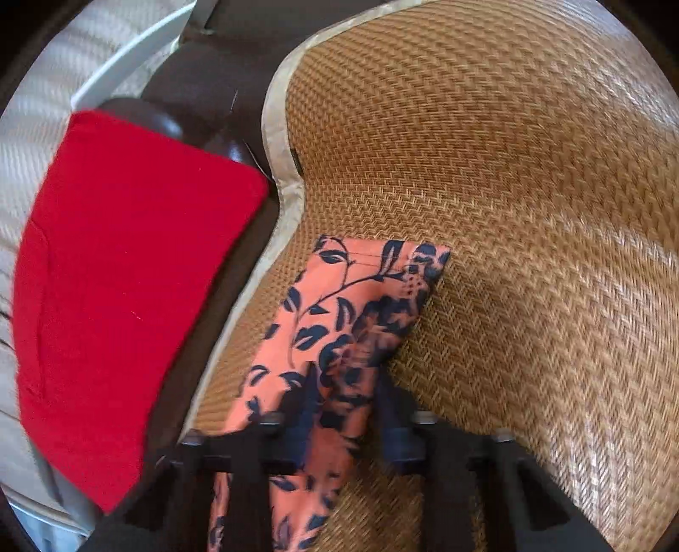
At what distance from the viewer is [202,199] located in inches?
11.45

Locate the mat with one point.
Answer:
[530, 212]

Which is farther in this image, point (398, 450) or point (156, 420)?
point (156, 420)

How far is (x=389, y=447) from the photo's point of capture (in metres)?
0.068

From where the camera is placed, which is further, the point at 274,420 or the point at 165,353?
the point at 165,353

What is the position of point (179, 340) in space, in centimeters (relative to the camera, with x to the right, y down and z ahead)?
(-23.4, 6.9, 30.7)

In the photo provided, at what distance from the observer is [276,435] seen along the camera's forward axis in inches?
2.91

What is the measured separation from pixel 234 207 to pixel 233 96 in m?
0.212

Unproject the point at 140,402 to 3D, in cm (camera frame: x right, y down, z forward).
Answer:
(-34.5, 18.6, 30.2)

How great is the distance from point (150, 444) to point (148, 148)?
504 mm

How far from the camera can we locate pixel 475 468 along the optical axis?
0.196 feet

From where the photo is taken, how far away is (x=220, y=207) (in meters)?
0.301

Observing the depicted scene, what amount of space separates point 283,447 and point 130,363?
0.398 metres

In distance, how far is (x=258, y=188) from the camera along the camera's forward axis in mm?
322

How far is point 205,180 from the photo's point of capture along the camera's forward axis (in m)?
0.288

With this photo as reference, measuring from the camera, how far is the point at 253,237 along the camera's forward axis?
1.091 feet
